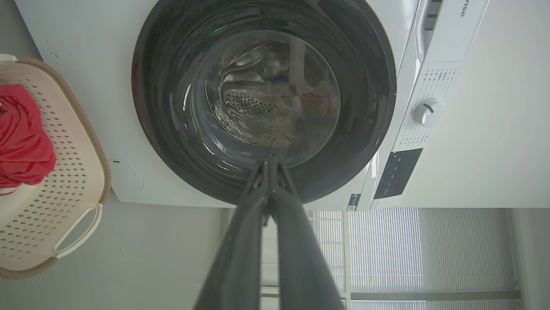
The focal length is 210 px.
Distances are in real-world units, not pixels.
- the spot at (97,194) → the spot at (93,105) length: 0.20 m
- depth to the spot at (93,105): 0.46 m
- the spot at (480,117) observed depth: 0.46 m
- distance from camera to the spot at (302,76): 0.43 m
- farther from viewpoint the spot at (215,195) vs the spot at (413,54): the spot at (215,195)
